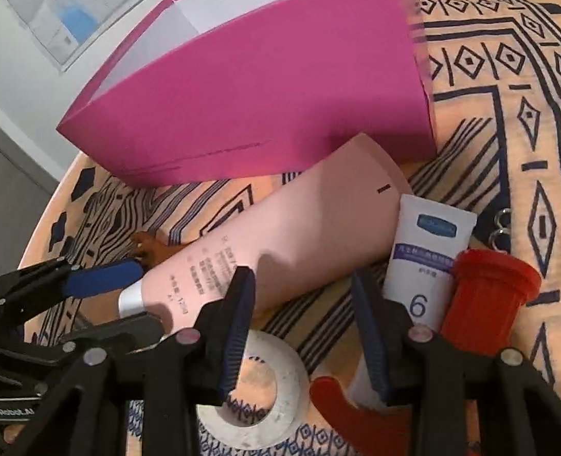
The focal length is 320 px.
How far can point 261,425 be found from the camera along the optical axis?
0.12 m

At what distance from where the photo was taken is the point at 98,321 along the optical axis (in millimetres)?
228

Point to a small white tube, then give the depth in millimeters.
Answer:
[428, 259], 108 millimeters

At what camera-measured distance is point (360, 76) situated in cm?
11.7

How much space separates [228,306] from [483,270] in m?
0.08

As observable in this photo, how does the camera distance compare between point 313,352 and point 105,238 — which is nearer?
point 313,352

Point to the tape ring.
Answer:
(258, 393)

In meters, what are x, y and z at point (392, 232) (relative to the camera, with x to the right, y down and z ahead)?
(0.048, 0.003, 0.131)

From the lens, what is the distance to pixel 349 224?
132 millimetres

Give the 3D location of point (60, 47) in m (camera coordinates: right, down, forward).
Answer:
(-0.522, -0.396, 0.510)

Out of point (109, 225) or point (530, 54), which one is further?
point (109, 225)

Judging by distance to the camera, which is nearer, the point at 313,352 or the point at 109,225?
the point at 313,352

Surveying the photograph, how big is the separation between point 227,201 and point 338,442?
165 mm

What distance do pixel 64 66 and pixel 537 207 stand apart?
0.89 m

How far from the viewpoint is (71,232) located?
34.2 cm

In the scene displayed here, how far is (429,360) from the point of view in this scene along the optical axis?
0.220 ft

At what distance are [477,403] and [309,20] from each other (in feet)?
0.44

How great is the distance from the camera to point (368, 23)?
93 mm

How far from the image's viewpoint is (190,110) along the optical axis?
0.16 metres
